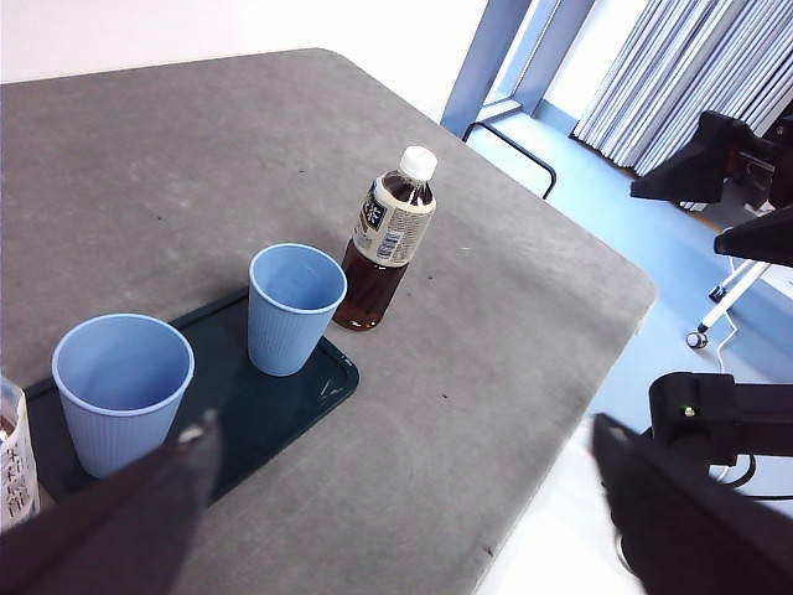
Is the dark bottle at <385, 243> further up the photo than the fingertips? yes
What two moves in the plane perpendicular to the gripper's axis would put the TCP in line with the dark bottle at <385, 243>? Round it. left by 2 cm and down by 7 cm
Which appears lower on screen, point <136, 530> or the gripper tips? point <136, 530>
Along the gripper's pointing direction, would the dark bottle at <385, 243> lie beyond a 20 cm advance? yes
